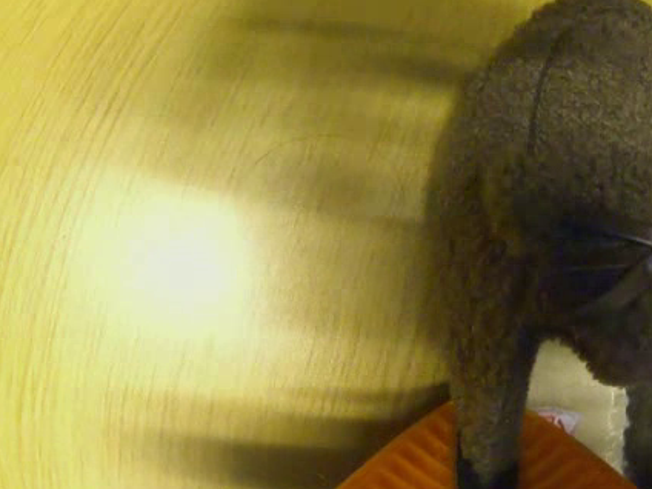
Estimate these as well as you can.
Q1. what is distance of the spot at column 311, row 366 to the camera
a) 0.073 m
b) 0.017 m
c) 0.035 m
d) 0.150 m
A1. d

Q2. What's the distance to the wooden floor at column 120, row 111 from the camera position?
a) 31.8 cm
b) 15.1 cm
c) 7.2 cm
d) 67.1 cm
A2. b

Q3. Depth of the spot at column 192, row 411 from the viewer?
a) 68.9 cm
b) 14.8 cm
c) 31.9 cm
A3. b

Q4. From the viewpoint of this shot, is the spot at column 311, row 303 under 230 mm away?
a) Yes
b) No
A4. a

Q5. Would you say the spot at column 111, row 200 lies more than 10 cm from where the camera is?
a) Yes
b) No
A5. a

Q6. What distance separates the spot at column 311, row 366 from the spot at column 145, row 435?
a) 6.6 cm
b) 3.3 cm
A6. a

